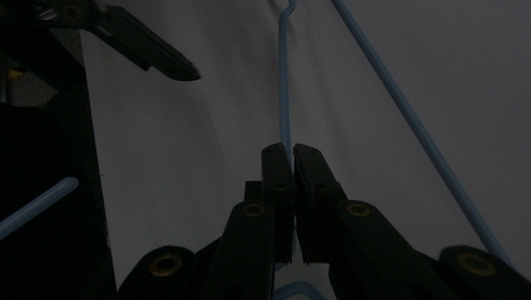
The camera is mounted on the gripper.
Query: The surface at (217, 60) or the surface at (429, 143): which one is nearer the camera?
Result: The surface at (429, 143).
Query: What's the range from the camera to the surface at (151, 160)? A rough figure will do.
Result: 7 in.
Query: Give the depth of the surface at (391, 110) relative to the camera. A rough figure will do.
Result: 6 in.
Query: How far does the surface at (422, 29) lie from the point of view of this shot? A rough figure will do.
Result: 6 in.
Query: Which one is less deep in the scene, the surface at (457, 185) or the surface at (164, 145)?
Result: The surface at (457, 185).
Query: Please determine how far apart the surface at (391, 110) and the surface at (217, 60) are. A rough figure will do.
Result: 4 in.
